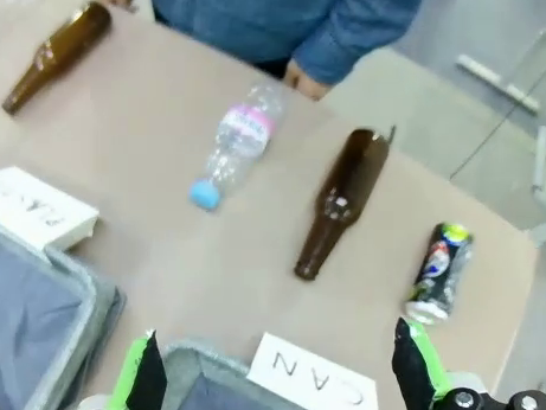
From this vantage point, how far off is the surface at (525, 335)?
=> about 1.374 metres
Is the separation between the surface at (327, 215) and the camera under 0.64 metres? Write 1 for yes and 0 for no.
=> 1
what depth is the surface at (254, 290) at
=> about 0.458 metres
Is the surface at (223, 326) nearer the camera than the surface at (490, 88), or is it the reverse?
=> the surface at (223, 326)
